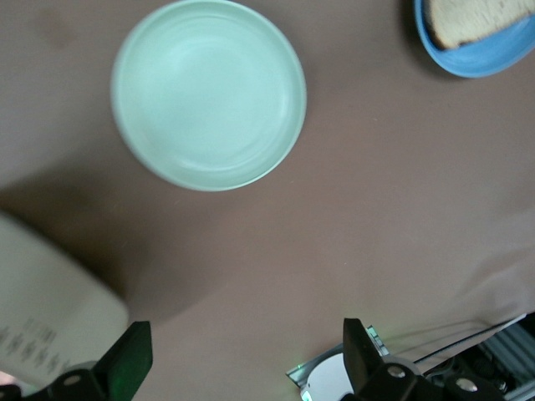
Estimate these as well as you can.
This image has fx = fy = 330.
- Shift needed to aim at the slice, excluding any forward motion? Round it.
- Right 22 centimeters, then up 25 centimeters.
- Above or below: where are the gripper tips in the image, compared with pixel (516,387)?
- Above.
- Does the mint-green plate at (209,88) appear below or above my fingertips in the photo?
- Above.
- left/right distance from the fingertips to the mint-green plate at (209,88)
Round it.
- Left 6 centimeters.
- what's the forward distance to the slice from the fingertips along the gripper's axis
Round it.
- Approximately 23 centimeters.
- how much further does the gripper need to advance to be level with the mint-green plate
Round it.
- Approximately 20 centimeters.
